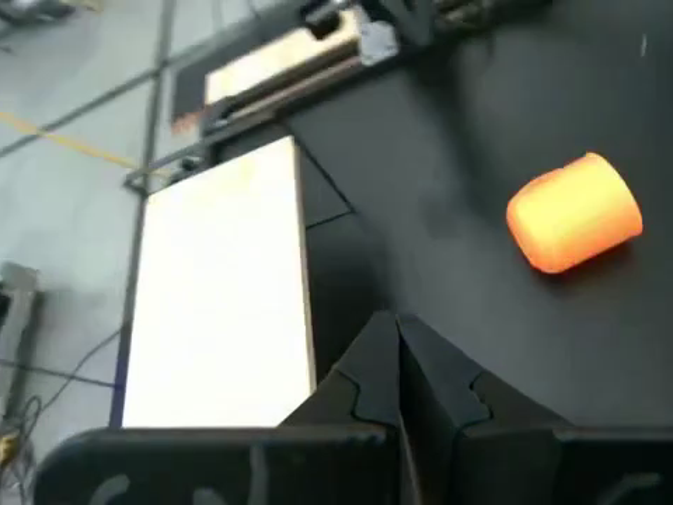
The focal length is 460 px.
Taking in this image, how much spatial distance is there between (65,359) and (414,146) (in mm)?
1914

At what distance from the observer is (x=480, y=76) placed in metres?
0.592

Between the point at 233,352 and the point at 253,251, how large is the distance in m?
0.098

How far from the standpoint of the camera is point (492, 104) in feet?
1.852

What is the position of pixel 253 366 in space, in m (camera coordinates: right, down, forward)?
(-0.071, 0.097, 0.389)

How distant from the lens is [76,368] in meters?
1.876

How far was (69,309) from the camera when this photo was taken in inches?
80.97

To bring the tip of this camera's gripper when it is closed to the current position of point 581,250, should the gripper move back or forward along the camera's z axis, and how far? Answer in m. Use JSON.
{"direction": "forward", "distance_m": 0.285}

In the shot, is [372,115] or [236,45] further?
[236,45]

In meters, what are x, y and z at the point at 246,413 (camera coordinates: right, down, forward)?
(-0.074, 0.132, 0.373)

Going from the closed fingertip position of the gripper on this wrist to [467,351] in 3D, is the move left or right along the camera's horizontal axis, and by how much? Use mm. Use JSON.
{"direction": "right", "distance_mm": 119}

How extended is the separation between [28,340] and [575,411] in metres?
2.360

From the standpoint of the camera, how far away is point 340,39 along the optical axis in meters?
0.732

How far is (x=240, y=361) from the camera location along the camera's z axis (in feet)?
1.303

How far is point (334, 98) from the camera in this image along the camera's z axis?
0.702 meters

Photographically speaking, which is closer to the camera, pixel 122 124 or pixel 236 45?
pixel 236 45

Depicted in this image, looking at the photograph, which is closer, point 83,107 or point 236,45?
point 236,45

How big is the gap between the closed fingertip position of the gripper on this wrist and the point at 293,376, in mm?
274

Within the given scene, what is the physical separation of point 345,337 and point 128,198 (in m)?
2.010

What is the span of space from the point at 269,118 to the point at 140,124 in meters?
2.000

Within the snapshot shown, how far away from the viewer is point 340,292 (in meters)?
0.553

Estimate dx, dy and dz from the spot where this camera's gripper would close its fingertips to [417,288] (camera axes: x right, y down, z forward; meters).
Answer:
(0.077, 0.020, 0.401)

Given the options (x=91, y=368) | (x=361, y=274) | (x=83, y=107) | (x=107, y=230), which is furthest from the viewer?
(x=83, y=107)

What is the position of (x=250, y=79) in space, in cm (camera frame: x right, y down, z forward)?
(-15.0, -30.3, 80.0)

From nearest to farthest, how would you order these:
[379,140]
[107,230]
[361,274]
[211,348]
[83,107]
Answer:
[211,348] → [361,274] → [379,140] → [107,230] → [83,107]

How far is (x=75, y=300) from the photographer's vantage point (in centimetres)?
206.6

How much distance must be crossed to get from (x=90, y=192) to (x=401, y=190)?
228.8 cm
